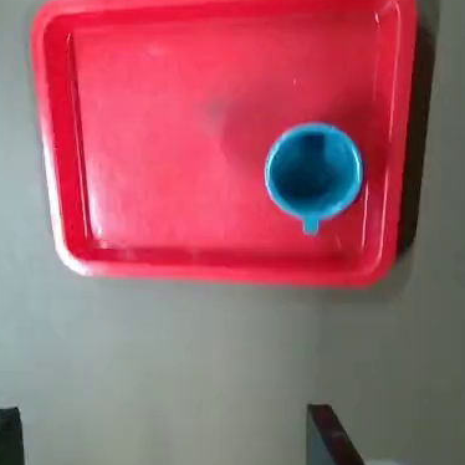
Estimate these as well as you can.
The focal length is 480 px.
[request] Would a gripper entering from the left border of the photo reach the light blue cup sooner than one entering from the right border?
[reply] No.
[request] On which side should I place a label so it sits over the light blue cup, right or left?
[reply] Right.
